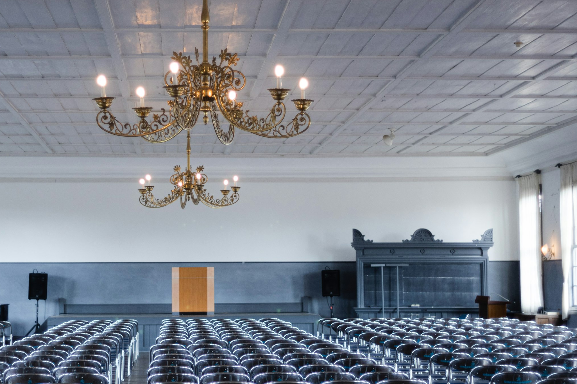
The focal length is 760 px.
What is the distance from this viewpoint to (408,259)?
23.4 m

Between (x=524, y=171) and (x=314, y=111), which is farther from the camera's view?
(x=524, y=171)

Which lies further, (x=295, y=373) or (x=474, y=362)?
(x=474, y=362)

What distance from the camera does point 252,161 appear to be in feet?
78.8

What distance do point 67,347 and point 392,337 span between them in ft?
18.1

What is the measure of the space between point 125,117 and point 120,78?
417 centimetres

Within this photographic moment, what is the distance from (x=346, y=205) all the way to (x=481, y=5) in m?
14.8

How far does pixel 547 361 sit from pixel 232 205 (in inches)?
587

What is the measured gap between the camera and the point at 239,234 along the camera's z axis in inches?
955

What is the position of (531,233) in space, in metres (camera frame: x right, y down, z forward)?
(7.13, 1.22, 23.35)

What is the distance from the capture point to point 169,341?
1215 centimetres

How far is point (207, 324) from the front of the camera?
17168 mm

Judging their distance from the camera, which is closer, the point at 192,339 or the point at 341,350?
the point at 341,350

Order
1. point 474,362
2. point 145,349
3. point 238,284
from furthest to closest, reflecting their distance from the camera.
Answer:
point 238,284 → point 145,349 → point 474,362

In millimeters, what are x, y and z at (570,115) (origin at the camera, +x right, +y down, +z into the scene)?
(6507, -1799, 18422)

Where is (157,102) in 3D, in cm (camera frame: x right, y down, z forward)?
(-276, -188, 1587)

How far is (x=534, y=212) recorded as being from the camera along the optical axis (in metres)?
23.2

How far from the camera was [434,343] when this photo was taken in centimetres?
1275

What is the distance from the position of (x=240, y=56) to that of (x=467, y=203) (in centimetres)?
1441

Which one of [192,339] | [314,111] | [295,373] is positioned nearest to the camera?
[295,373]

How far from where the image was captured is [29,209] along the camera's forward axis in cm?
2323

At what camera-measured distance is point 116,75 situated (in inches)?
526

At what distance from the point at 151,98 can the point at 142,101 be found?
1.64 metres
